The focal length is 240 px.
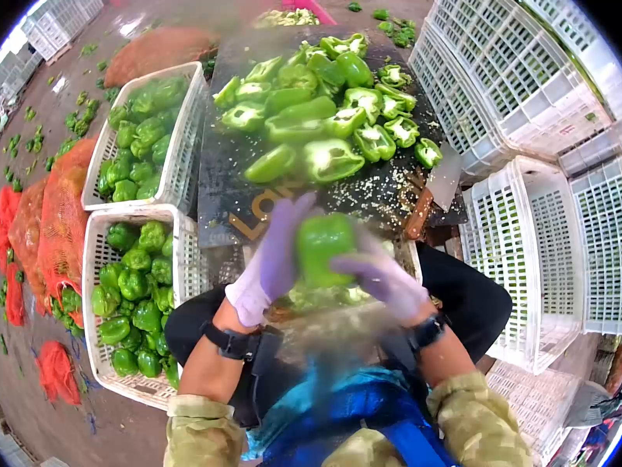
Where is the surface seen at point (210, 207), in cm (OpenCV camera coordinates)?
(-20.6, -5.6, 45.9)

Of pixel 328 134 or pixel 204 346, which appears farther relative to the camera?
pixel 328 134

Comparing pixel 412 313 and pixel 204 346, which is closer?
pixel 204 346

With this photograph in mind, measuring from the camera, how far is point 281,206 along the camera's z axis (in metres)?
0.27

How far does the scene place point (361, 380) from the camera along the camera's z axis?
34.7 centimetres

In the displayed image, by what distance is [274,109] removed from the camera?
1.587ft

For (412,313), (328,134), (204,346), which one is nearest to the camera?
(204,346)

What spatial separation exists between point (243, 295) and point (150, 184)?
1.764 ft

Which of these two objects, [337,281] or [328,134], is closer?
[337,281]

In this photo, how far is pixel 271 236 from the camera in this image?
272 millimetres

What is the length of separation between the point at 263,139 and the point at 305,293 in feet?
1.20

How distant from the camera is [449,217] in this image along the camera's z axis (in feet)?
1.56

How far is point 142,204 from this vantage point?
1.550ft

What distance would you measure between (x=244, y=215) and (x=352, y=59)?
0.46 meters

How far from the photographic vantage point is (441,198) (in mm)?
486

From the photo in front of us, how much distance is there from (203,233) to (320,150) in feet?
0.92

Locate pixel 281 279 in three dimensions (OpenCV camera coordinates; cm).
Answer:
(-3.6, 5.7, 29.4)

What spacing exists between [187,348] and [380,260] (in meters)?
0.28

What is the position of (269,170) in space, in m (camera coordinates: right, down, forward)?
(-0.076, -0.116, 0.429)

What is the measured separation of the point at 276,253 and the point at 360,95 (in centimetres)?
41.2

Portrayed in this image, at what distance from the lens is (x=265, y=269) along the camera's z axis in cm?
27.3

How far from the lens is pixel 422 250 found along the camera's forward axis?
63.9 cm

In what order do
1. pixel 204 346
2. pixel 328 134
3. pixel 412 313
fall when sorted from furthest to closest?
pixel 328 134 → pixel 412 313 → pixel 204 346
